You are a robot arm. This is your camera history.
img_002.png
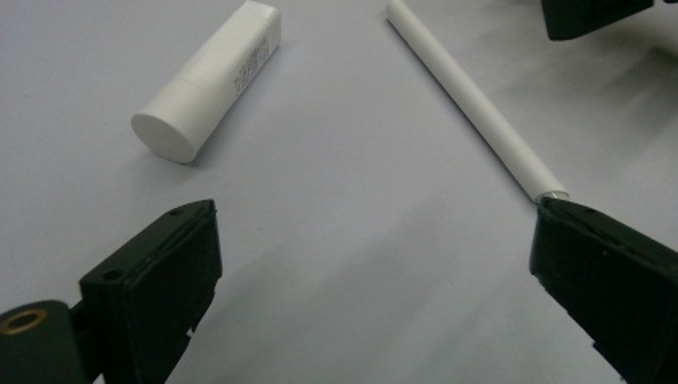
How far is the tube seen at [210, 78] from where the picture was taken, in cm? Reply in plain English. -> Relative to the camera, the tube seen at [210, 78] sits at a depth of 13.7 cm.
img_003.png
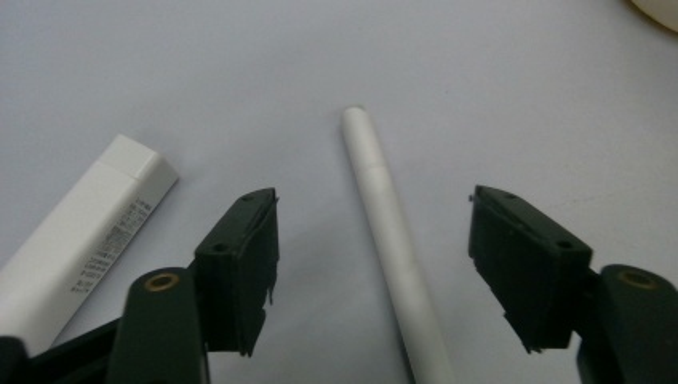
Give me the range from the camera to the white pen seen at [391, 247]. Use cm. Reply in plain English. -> The range from the camera to the white pen seen at [391, 247] is 12.2 cm.
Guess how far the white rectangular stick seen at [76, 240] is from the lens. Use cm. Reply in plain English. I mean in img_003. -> The scene depth at the white rectangular stick seen at [76, 240] is 10.8 cm.
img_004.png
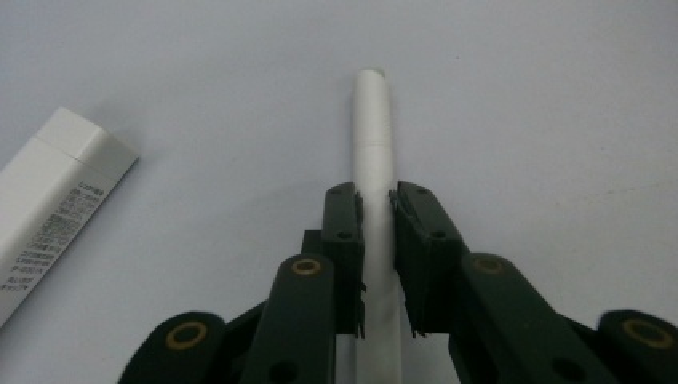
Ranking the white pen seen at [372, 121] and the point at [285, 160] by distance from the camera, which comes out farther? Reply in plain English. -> Between the white pen seen at [372, 121] and the point at [285, 160], the one lying at greater depth is the point at [285, 160].
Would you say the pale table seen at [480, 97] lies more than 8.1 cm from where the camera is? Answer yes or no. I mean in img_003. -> Yes.
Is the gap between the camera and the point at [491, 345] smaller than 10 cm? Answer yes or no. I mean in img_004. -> Yes.
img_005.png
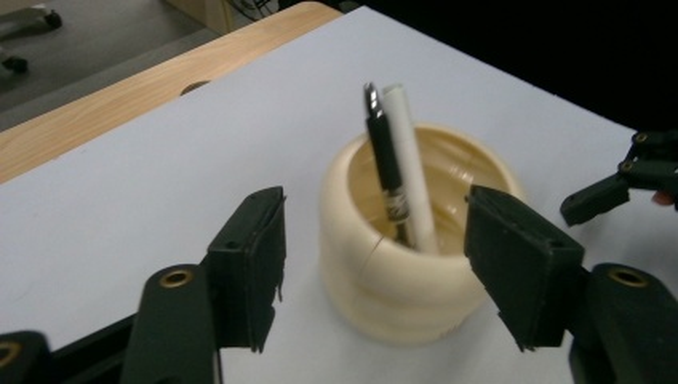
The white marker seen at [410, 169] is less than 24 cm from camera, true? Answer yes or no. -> Yes.
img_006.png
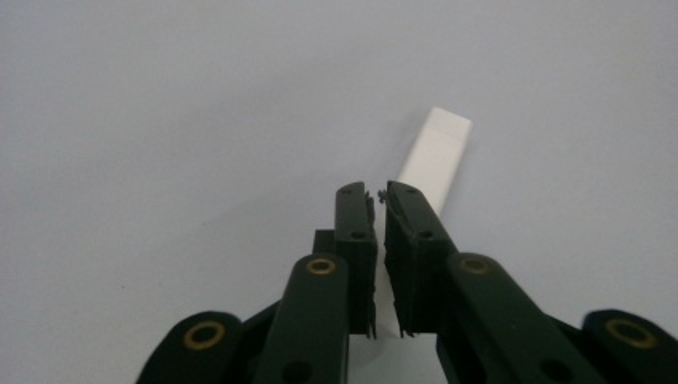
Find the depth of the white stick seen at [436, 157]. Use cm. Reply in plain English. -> Measured from the camera, the white stick seen at [436, 157] is 13.3 cm away.
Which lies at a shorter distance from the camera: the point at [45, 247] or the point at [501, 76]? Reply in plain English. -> In this photo, of the point at [45, 247] and the point at [501, 76], the one closer to the camera is the point at [45, 247].
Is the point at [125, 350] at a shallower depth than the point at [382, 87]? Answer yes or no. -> Yes.
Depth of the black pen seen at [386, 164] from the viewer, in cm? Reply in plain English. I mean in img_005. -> The estimated depth of the black pen seen at [386, 164] from the camera is 17.6 cm.
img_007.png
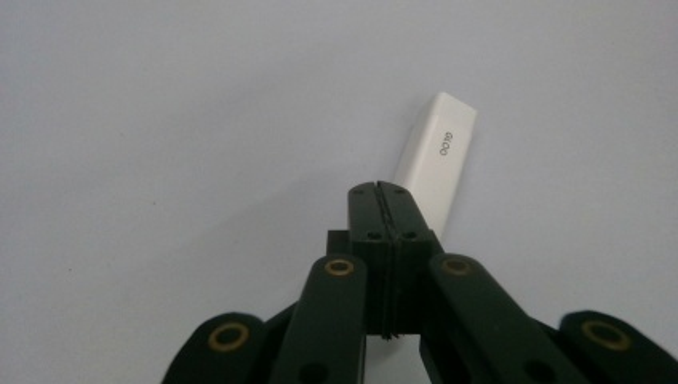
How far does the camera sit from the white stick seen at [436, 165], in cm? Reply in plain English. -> The depth of the white stick seen at [436, 165] is 12.1 cm.
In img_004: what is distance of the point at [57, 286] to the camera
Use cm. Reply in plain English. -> The range from the camera to the point at [57, 286] is 11.0 cm.
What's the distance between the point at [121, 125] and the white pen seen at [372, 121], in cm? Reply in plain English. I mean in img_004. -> A straight line from the point at [121, 125] to the white pen seen at [372, 121] would be 9.3 cm long.
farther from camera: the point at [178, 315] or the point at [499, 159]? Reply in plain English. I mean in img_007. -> Of the point at [178, 315] and the point at [499, 159], the one sitting further away is the point at [499, 159].
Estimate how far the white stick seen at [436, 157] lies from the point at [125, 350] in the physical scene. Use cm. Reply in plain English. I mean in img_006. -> The distance of the point at [125, 350] from the white stick seen at [436, 157] is about 13.3 cm.
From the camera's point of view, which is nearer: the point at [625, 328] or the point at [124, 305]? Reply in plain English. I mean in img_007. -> Depth-wise, of the point at [625, 328] and the point at [124, 305], the nearer is the point at [625, 328].
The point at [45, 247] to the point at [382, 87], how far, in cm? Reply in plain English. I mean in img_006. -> A straight line from the point at [45, 247] to the point at [382, 87] would be 16.1 cm long.
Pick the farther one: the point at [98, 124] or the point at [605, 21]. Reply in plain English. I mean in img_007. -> Comparing the point at [98, 124] with the point at [605, 21], the object at greater depth is the point at [605, 21].
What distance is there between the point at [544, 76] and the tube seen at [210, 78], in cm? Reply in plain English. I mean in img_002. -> The point at [544, 76] and the tube seen at [210, 78] sit about 18.1 cm from each other.
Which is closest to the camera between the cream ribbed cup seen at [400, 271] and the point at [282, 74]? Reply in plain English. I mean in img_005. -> When the cream ribbed cup seen at [400, 271] and the point at [282, 74] are compared by distance to the camera, the closer is the cream ribbed cup seen at [400, 271].
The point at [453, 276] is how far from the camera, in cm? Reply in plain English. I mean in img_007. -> The image puts the point at [453, 276] at a depth of 6.9 cm.
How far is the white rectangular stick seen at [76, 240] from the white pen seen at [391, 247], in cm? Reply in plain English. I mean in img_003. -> The segment joining the white rectangular stick seen at [76, 240] and the white pen seen at [391, 247] has a length of 10.2 cm.
